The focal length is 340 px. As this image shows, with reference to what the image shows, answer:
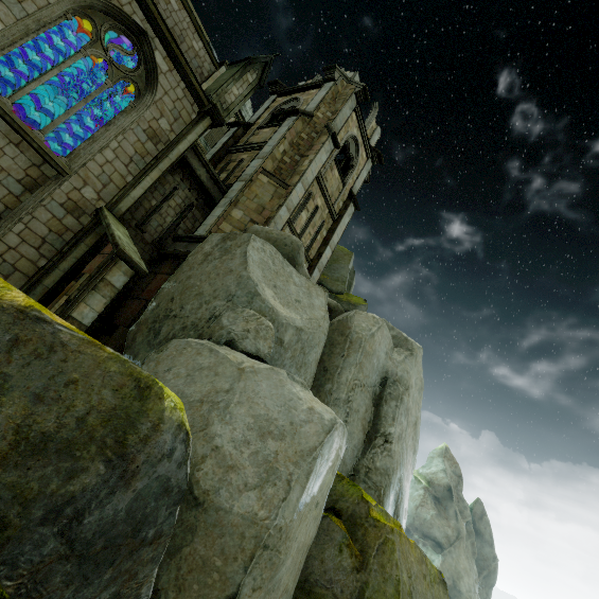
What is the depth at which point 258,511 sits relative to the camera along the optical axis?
5.09 metres

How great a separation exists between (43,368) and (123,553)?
1218mm

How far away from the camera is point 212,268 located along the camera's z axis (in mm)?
10249

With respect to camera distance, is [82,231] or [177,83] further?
[177,83]

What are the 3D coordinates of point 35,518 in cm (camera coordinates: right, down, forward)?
(-124, 103, 164)

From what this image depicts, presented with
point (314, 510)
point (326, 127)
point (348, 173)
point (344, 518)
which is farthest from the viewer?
point (348, 173)

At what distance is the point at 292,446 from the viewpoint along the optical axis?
5.91 meters

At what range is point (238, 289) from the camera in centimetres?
924

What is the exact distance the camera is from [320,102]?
1889cm

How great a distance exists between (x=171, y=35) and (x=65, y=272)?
9.14 meters

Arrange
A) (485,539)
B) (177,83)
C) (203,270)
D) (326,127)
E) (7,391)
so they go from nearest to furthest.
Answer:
(7,391)
(203,270)
(177,83)
(326,127)
(485,539)

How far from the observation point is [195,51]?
658 inches

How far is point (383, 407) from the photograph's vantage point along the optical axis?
522 inches

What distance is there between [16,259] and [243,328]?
705cm

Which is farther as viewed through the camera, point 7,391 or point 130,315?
point 130,315

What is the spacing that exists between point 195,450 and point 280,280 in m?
6.42

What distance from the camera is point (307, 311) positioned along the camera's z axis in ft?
36.2

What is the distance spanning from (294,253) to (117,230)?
5653 mm

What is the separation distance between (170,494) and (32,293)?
1008 centimetres

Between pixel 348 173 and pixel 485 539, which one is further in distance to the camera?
pixel 485 539

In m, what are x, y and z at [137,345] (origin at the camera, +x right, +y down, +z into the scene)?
(-4.46, 1.26, 9.55)

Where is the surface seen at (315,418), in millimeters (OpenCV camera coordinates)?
(311, 2257, 6395)

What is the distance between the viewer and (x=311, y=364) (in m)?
10.8
